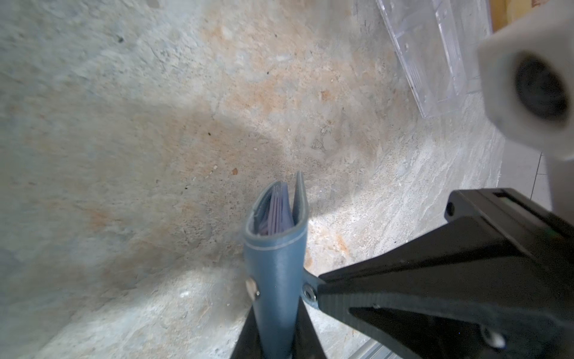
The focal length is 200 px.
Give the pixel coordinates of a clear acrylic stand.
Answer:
(435, 62)

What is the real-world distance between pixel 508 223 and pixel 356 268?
6.5cm

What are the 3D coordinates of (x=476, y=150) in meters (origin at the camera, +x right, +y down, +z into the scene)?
(0.346, -0.067, 0.346)

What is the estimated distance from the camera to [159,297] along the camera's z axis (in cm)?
11.1

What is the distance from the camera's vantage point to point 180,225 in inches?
4.36

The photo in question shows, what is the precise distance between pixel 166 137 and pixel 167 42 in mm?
42

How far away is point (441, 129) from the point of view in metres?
0.263

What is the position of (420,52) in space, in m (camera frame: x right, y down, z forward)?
(0.147, -0.133, 0.205)

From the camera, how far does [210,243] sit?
0.397ft

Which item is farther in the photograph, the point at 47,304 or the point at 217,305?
the point at 217,305

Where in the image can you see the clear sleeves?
(277,211)

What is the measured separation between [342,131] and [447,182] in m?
0.250

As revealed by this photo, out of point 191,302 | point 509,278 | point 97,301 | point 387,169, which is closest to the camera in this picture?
point 509,278

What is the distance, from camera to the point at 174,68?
9.9cm

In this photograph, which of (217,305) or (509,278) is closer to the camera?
(509,278)

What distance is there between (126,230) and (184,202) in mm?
28

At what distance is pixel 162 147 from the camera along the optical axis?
10.1cm

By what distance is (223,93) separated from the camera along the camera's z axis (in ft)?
0.368

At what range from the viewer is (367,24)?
0.163 metres
